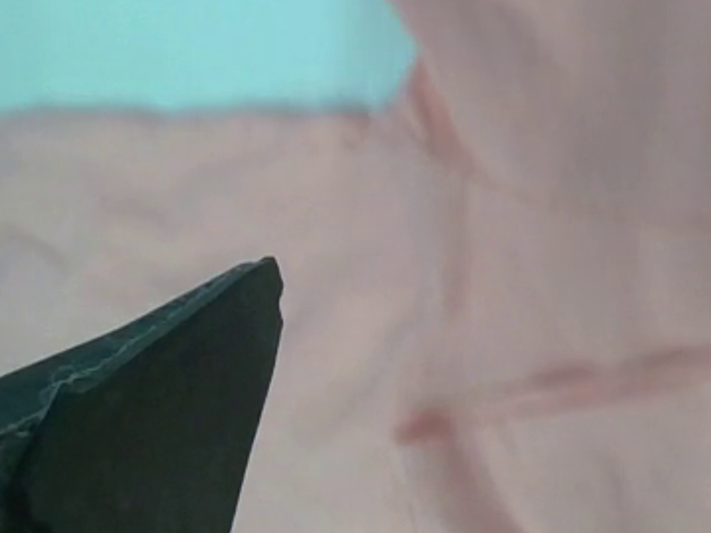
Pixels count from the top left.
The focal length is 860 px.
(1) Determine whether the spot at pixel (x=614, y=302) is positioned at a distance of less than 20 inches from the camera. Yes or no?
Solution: Yes.
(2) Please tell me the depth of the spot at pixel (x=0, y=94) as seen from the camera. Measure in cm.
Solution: Approximately 40.8 centimeters.
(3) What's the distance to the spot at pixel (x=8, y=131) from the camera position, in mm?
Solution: Approximately 409 millimeters.
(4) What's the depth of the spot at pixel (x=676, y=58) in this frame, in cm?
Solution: Approximately 25.5 centimeters.
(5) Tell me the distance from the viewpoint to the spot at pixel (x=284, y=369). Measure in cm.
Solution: Approximately 35.5 centimeters.
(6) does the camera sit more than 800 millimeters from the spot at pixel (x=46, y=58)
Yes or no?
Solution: No.
